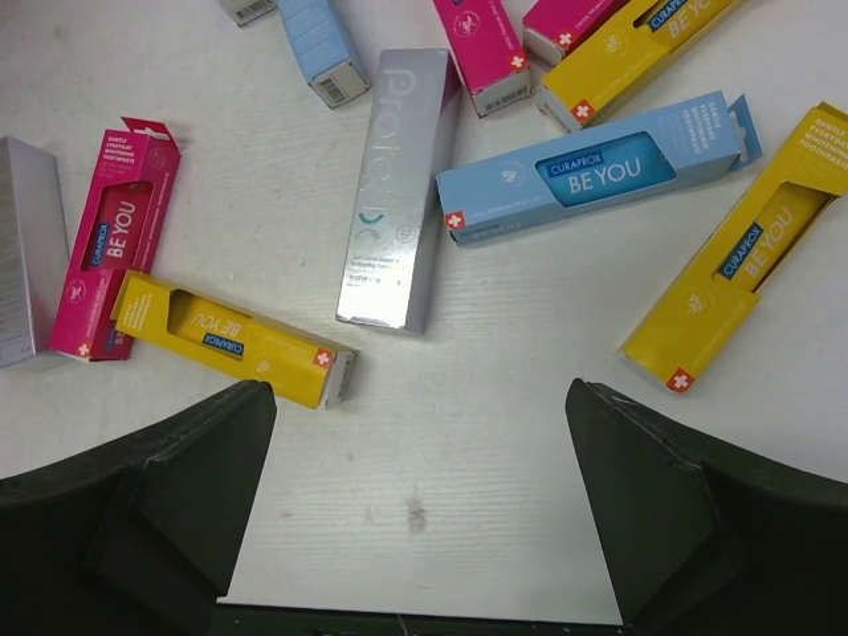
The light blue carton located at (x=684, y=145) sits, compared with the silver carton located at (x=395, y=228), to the right in the photo.
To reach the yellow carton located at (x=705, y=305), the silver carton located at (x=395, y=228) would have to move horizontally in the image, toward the right.
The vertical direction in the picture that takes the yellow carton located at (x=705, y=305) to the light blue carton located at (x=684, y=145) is up.
